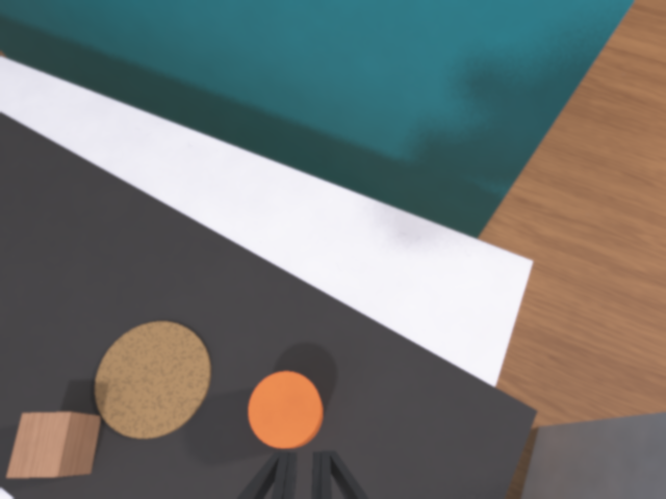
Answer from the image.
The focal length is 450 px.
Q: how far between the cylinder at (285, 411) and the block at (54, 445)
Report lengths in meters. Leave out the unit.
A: 0.149
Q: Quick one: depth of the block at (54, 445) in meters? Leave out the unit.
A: 0.288
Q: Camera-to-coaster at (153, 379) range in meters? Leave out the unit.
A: 0.340
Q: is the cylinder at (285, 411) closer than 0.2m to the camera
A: No.
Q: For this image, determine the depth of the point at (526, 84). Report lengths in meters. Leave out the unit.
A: 0.583
